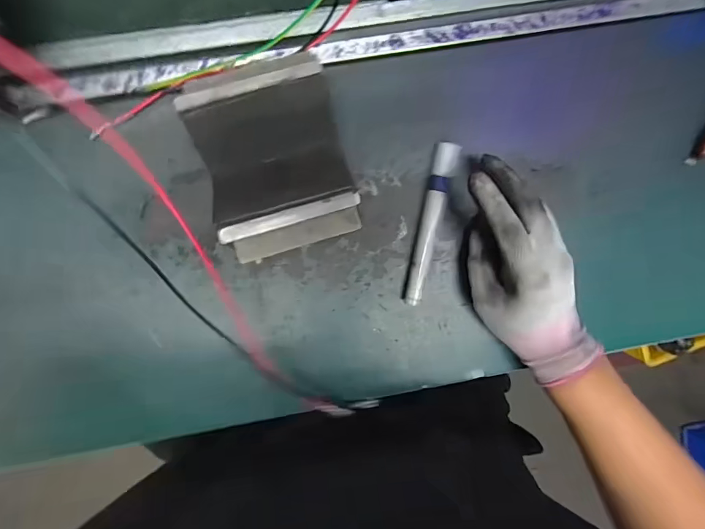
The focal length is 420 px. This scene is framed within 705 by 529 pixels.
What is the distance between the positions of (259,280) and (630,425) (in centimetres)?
34.0

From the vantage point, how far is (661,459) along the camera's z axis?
0.34 metres

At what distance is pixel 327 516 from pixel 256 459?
7.5 cm

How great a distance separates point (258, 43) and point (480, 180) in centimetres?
21.4

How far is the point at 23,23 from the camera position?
32.1 centimetres

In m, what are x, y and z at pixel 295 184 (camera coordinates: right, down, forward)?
(-0.042, -0.059, 0.313)

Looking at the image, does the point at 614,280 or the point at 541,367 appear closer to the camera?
the point at 541,367

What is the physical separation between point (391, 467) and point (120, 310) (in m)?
0.27

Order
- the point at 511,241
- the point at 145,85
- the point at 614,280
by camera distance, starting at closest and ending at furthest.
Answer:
the point at 511,241 → the point at 145,85 → the point at 614,280

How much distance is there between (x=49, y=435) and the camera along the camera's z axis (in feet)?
1.19

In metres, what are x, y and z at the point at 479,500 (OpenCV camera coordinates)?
(0.101, 0.188, 0.335)

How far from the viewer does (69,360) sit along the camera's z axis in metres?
0.37

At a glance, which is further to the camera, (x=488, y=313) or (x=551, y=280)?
(x=488, y=313)

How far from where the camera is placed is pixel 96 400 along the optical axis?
0.37 m

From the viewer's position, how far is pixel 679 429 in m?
1.33

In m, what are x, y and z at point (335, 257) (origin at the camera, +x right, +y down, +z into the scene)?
(-0.015, -0.006, 0.377)

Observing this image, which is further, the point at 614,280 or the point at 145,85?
the point at 614,280

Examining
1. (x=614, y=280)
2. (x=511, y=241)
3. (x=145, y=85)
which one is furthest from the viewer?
(x=614, y=280)

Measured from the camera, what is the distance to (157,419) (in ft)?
1.23

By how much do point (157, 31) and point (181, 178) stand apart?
118 millimetres

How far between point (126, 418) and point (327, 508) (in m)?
0.19

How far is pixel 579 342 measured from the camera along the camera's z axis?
1.130 ft

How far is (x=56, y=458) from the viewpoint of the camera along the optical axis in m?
0.36
